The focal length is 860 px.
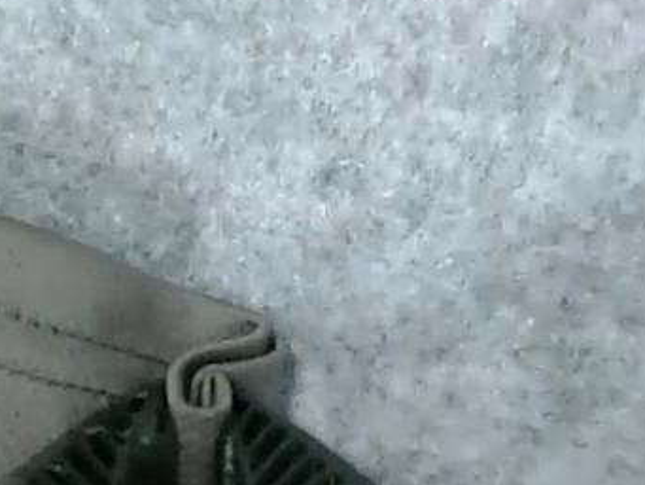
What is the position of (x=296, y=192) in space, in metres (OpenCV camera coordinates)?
(-0.005, -0.009, 0.147)

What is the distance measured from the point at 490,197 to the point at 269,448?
0.058m

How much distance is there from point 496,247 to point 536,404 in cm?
2.8

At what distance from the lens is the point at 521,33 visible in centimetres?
14.6

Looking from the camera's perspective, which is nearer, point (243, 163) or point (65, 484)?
point (65, 484)

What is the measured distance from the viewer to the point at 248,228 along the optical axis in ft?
0.482

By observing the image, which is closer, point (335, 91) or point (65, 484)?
point (65, 484)

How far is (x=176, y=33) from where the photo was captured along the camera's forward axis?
0.144 meters

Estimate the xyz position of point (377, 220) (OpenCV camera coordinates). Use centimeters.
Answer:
(0.9, -0.4, 14.7)

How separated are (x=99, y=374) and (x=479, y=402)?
6.5 cm

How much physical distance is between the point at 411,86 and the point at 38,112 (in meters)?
0.063

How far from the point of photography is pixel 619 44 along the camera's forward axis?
0.147 m

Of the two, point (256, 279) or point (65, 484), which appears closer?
point (65, 484)

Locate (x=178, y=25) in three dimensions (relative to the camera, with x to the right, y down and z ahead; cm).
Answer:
(-2.4, -3.6, 14.4)

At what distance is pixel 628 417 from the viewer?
15.1 centimetres

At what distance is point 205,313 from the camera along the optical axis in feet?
0.458

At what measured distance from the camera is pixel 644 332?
15.0 cm

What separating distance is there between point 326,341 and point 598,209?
0.050 metres

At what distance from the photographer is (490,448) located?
0.493ft

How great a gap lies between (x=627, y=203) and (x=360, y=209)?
0.044m

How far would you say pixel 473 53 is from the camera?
0.146 metres
